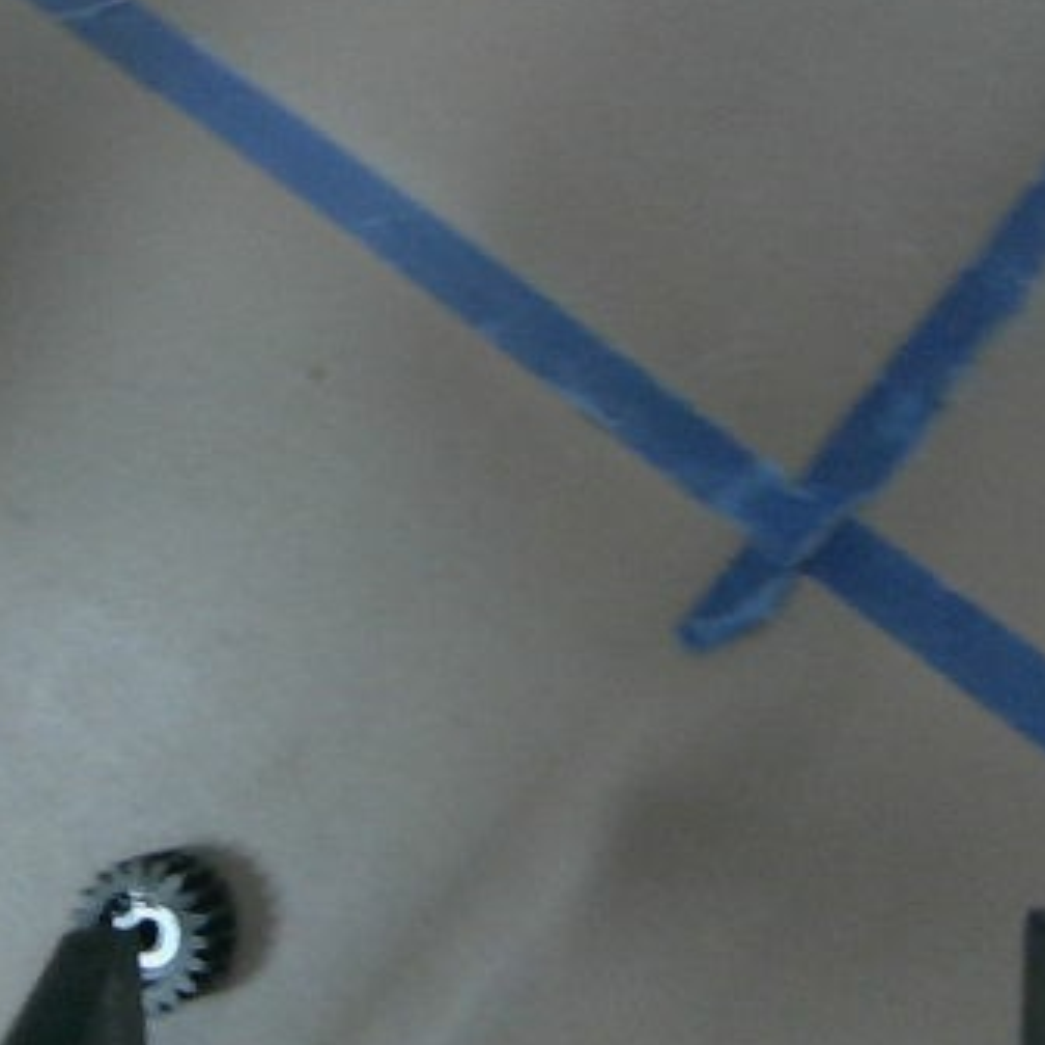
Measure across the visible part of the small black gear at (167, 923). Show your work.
Actual span: about 2.3 cm
Endpoints: (121, 863), (216, 986)
Apparent span = sqrt((216 - 121)^2 + (986 - 863)^2) = 155 px
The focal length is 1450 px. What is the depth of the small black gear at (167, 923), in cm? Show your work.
Depth = focal length * actual span / apparent span = 1450 * 2.3 / 155 = 21.5 cm
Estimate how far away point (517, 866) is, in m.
0.200
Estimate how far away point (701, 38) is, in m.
0.208
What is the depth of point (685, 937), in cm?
19.4
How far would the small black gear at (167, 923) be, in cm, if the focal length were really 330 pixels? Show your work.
Depth = focal length * actual span / apparent span = 330 * 2.3 / 155 = 4.9 cm
